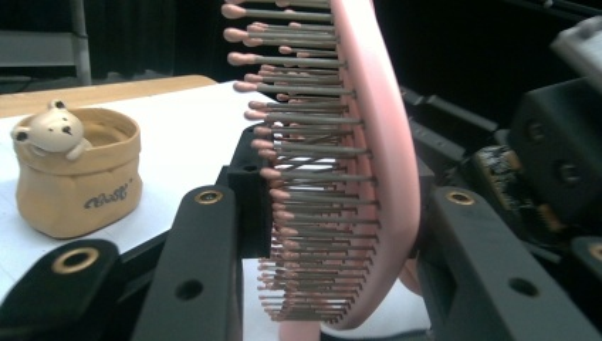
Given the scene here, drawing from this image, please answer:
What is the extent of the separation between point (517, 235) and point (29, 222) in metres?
0.30

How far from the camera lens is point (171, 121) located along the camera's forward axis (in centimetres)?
42.8

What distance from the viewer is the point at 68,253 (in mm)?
61

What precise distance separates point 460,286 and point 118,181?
25.0 cm

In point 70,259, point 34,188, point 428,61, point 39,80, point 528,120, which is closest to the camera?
point 70,259

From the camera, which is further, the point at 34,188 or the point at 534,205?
the point at 34,188

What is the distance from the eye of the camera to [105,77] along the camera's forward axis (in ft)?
6.57

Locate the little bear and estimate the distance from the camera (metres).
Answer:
(54,128), 0.186 metres

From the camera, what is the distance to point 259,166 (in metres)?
0.09

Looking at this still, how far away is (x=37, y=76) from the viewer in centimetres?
170.5

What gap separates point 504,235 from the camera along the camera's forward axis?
6.6 cm

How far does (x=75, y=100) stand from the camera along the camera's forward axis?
431 millimetres

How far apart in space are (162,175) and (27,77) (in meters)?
1.98

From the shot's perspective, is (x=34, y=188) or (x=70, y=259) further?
(x=34, y=188)

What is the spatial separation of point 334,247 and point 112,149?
20.2cm

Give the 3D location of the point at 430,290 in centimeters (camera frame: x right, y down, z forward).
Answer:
(3.3, 3.1, 7.8)

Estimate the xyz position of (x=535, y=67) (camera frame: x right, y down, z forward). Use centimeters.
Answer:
(70.1, -30.9, 91.3)

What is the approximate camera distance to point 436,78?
1.04 m
